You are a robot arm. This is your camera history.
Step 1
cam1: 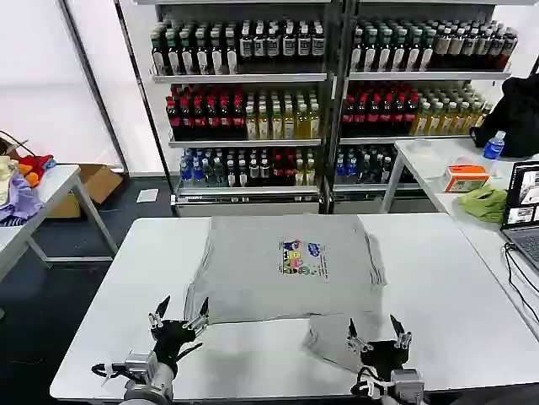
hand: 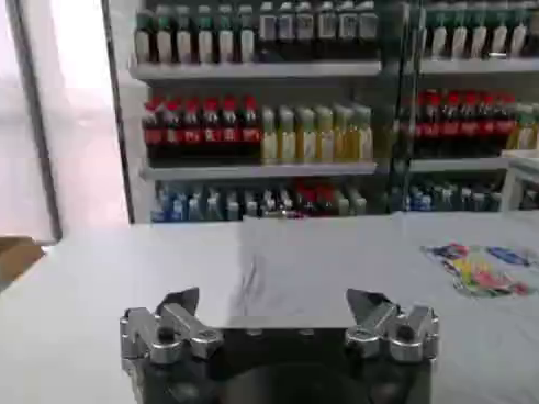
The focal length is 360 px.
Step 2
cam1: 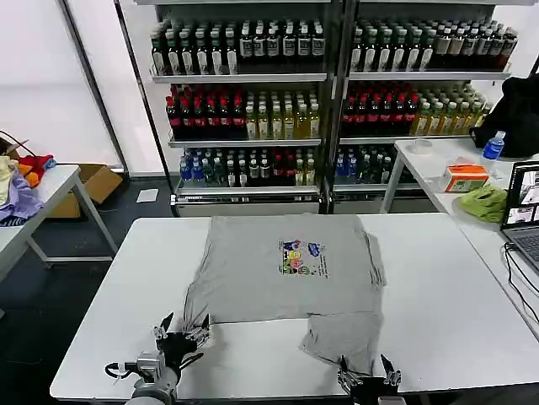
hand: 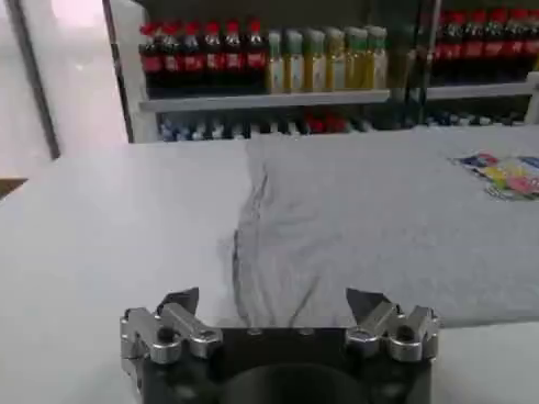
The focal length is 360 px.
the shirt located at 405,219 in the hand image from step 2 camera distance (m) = 0.35
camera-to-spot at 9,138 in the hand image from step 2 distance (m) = 1.88
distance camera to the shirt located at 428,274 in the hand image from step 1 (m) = 0.46
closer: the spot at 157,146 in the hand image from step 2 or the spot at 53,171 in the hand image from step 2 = spot at 53,171 in the hand image from step 2
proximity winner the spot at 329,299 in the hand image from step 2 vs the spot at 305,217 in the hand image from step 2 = spot at 329,299 in the hand image from step 2
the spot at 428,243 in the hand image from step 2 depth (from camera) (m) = 0.31
